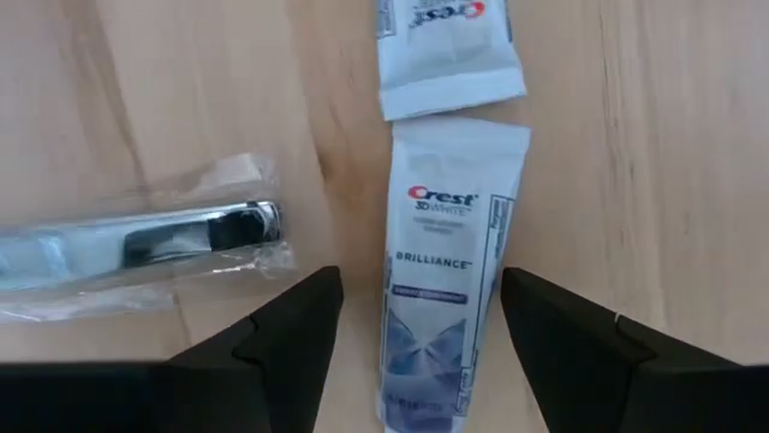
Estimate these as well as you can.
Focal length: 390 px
how far from the white Crest toothpaste tube located at <458, 155> are the gripper tips right now
=> Roughly 1.5 inches
